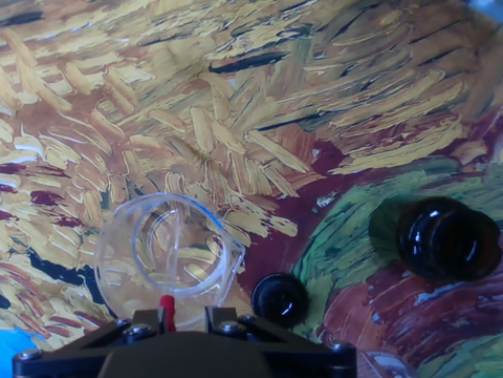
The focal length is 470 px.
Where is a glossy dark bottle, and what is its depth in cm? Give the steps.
Pixel: (446, 235)
Edges: (435, 197), (435, 279)
Apparent span = 279 - 197 = 82 px
Actual span ≈ 5.2 cm
Depth = focal length * actual span / apparent span = 470 * 5.2 / 82 = 29.8 cm
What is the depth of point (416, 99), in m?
0.38
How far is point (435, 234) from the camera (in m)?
0.28
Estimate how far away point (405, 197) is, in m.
0.38
